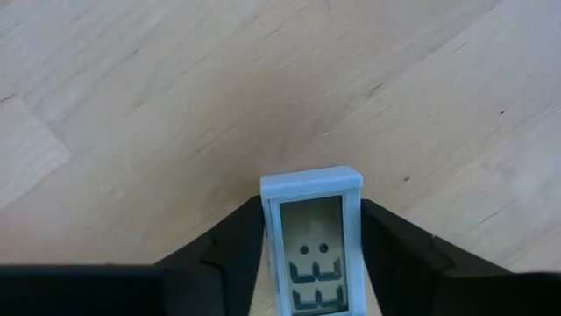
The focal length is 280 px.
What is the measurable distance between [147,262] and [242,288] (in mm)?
53

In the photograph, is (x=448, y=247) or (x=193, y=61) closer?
(x=448, y=247)

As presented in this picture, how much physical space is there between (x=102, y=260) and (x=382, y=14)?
137 mm

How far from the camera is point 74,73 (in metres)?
0.093

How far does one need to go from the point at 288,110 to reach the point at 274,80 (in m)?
0.012

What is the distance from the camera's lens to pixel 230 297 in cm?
6.4

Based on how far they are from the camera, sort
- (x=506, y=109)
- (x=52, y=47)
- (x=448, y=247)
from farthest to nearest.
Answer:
(x=506, y=109) > (x=52, y=47) > (x=448, y=247)

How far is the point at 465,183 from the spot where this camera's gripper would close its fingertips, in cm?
6.7

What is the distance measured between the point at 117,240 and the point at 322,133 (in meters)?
0.086

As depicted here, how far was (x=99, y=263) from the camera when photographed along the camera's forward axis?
106mm

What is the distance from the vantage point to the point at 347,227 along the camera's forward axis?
0.098 m

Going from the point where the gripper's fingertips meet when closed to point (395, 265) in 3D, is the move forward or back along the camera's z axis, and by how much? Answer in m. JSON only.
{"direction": "back", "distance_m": 0.035}

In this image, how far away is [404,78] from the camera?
0.346 ft

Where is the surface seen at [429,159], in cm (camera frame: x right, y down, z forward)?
(5.8, -0.1, 11.3)

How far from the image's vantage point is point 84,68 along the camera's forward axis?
3.65 inches

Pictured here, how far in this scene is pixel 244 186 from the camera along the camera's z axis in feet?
0.349

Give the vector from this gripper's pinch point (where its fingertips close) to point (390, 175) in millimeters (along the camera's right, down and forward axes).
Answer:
(33, -13, 3)

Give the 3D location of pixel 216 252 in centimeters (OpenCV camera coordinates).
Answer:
(-1.5, 2.1, 6.4)

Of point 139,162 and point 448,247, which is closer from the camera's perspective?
point 448,247

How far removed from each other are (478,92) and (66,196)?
6.25 inches

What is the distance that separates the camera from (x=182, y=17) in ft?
0.306

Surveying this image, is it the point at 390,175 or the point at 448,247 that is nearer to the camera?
the point at 448,247

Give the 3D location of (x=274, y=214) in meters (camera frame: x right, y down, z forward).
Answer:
(-0.003, 0.018, 0.096)

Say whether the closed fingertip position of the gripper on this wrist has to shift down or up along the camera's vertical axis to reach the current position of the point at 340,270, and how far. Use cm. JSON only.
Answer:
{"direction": "down", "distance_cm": 2.1}

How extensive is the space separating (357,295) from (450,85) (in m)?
0.087

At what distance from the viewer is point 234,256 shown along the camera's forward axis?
66 mm

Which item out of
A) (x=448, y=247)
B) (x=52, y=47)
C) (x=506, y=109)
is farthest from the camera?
(x=506, y=109)
